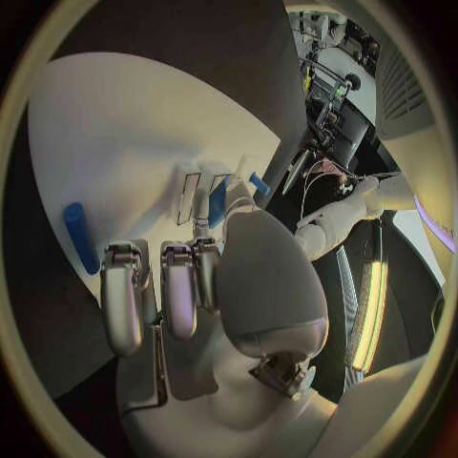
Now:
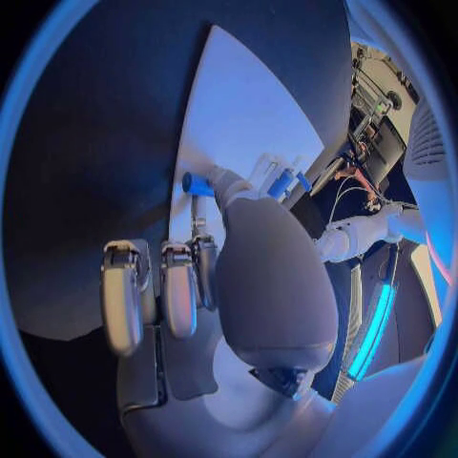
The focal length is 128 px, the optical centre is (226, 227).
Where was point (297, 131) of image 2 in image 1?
[225, 124]
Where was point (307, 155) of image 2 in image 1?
[258, 152]
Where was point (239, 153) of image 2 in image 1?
[132, 179]
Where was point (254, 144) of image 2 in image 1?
[151, 161]
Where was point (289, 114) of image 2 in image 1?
[198, 102]
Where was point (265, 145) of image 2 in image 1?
[174, 155]
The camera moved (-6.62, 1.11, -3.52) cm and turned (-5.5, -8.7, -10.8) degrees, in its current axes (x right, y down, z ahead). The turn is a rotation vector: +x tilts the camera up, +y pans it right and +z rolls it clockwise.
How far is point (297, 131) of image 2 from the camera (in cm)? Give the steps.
Same point in image 1: (225, 124)
Lens distortion: too large to triangulate
Estimated depth: about 14.8 cm
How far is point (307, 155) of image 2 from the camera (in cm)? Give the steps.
Same point in image 1: (258, 152)
Lens distortion: too large to triangulate
Estimated depth: about 23.7 cm
